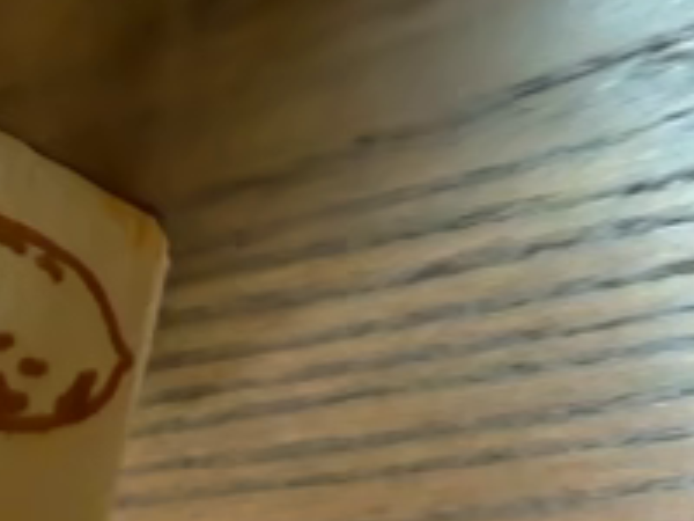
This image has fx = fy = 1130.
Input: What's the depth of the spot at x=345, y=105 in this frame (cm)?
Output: 7.4 cm
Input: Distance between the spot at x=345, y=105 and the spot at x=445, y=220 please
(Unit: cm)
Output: 1.2 cm
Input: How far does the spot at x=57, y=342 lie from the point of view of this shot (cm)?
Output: 7.7 cm
